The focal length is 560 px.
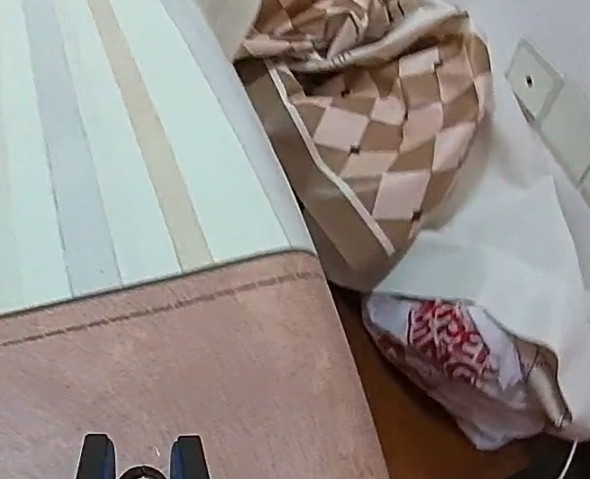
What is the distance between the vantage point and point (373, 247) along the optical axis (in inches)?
23.45

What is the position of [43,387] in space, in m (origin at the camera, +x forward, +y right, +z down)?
(0.151, -0.075, 0.045)

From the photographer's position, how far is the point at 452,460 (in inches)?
23.62

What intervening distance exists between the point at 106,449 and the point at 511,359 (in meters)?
0.472

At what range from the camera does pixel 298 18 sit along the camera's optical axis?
670mm

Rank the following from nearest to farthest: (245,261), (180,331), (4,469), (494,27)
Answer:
(4,469)
(180,331)
(245,261)
(494,27)

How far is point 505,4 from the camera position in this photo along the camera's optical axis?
64.6 centimetres

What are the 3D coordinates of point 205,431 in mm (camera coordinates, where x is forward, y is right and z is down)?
(153, -25, 55)

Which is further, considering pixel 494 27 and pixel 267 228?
pixel 494 27

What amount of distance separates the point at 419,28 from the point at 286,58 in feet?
0.565

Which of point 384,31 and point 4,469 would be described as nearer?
point 4,469

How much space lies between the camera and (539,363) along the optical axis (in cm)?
49.4

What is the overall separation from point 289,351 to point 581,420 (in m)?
0.450

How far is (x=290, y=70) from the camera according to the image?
0.692 meters

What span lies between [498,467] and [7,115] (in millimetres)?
624

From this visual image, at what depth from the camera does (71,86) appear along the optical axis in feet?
0.788

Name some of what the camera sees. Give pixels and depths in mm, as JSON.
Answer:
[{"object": "white bag", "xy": [488, 347], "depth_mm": 499}, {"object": "checked cloth", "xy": [380, 95], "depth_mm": 670}, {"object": "striped tabletop", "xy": [56, 131], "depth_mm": 219}]

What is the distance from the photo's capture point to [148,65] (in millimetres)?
256
